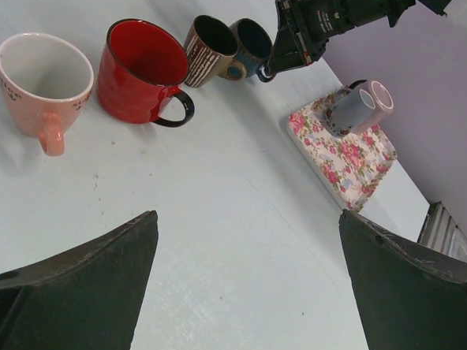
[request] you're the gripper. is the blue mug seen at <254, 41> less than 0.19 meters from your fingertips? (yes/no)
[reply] no
